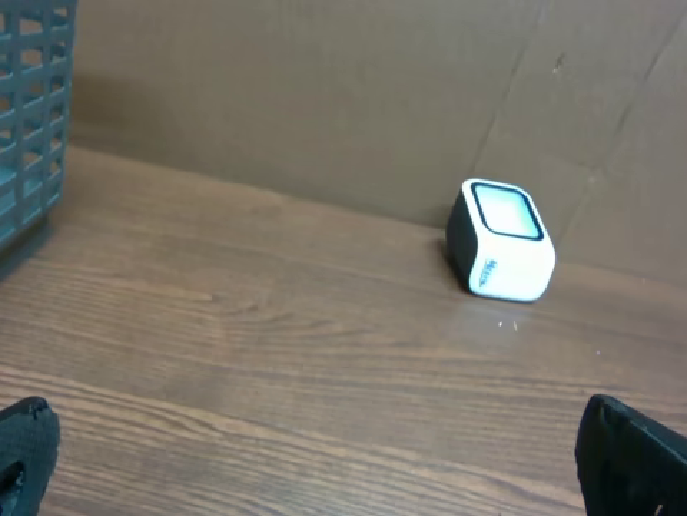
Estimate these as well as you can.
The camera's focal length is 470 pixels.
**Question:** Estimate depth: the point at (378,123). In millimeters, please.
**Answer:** Estimated at 582 millimeters.

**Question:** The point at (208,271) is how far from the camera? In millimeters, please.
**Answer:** 418 millimeters from the camera.

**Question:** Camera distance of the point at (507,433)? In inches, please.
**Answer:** It's roughly 13.2 inches from the lens.

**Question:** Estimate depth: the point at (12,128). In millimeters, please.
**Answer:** I'd say 287 millimeters.

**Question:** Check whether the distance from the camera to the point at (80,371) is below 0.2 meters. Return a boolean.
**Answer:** False

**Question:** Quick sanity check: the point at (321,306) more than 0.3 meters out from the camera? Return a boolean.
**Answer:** True

